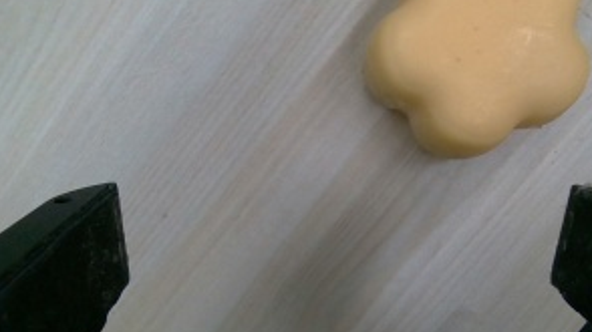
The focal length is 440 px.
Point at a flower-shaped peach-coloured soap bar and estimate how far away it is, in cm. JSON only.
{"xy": [478, 61], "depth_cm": 12.1}
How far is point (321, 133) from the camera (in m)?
0.156
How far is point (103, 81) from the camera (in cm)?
15.5
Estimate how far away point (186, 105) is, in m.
0.155
